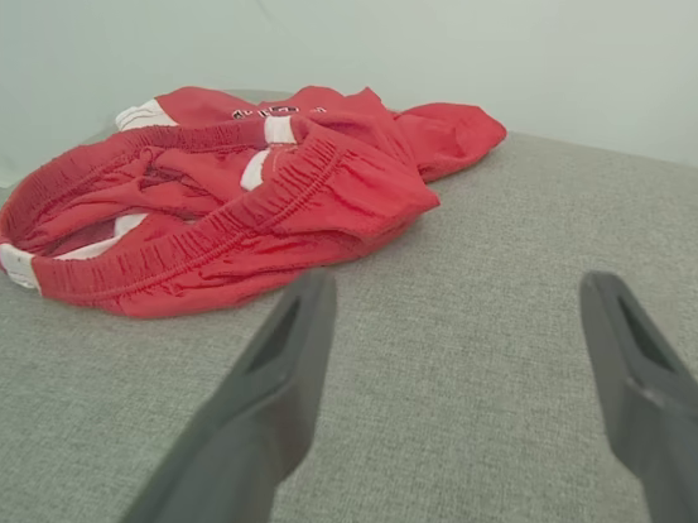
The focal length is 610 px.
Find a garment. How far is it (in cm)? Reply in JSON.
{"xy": [174, 217], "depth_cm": 28.7}
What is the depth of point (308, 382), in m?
0.088
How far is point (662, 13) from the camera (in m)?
0.565
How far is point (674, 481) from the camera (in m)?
0.074
